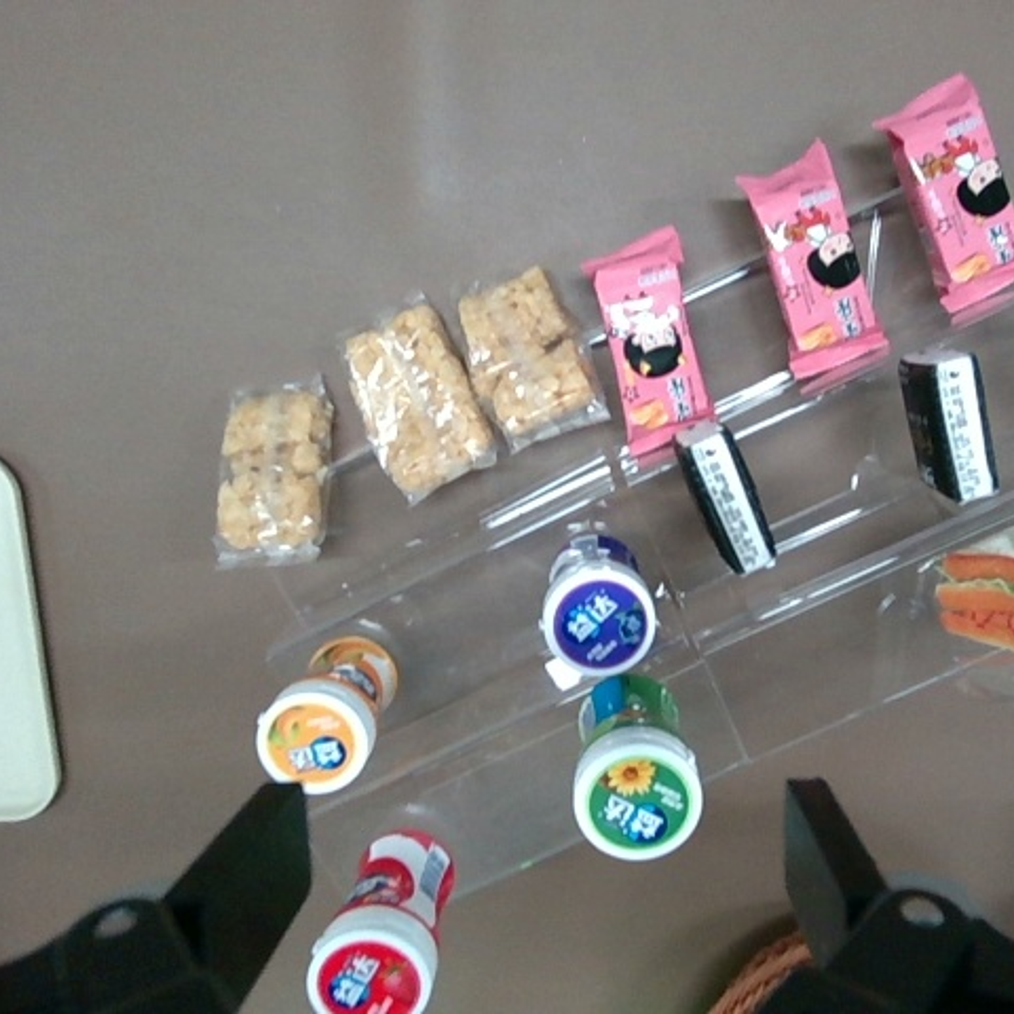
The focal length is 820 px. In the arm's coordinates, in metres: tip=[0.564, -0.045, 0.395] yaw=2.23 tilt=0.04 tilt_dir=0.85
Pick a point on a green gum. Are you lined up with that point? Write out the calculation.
Green gum: pixel (639, 793)
Where the gripper would land: (588, 486)
Gap right in the image ≈ 0.022 m
Gap up in the image ≈ -0.098 m
Image right, in the arm's axes = (cos(yaw), sin(yaw)) = (cos(2.23), sin(2.23)) = (-0.612, 0.790)
Image up, in the arm's axes = (-sin(yaw), cos(yaw)) = (-0.790, -0.612)
Move = gap right × image right + gap up × image up = 0.022 × (-0.612, 0.790) + (-0.098) × (-0.790, -0.612) = (0.064, 0.077) m
New position = tip + move = (0.564, -0.045) + (0.064, 0.077) = (0.628, 0.032) m
Distance to move = √(0.064² + 0.077²) = 0.100 m
Lined up (within 0.02 m)? 0.100 ≥ 0.02, so no
